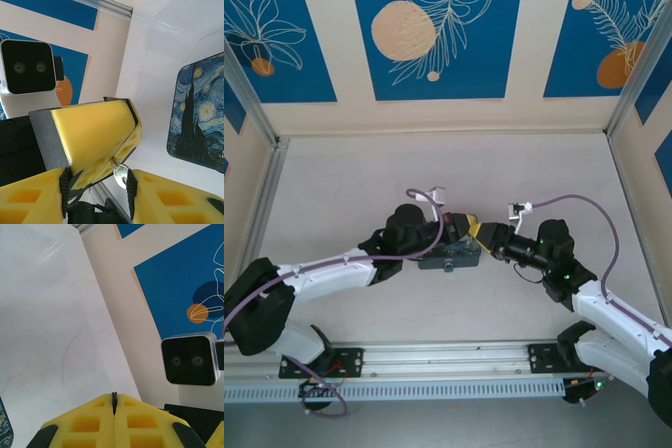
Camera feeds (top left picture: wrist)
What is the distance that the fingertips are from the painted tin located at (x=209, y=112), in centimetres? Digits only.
17.0
